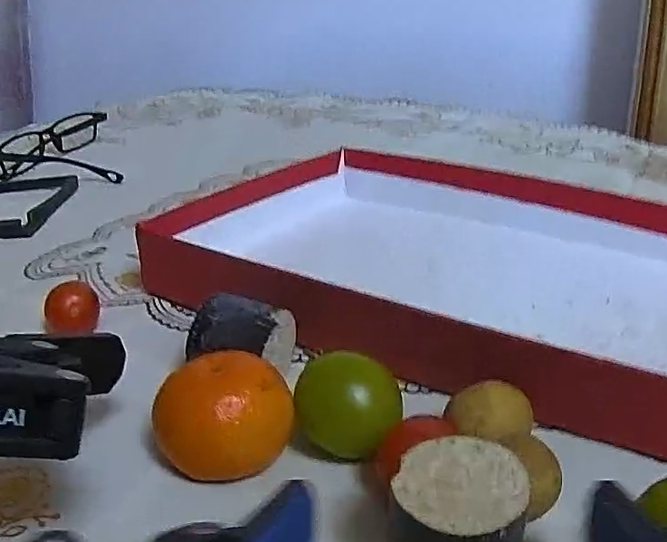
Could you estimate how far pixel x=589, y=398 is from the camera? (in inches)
It's 8.2 in away.
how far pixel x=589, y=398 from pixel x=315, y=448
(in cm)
~9.2 cm
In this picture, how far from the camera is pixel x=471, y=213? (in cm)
It's about 41.4 cm away.
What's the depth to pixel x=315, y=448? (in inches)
Roughly 8.6 in from the viewpoint.
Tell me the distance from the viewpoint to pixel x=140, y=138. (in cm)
Depth: 67.3 cm.
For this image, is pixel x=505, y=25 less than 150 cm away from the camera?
Yes.
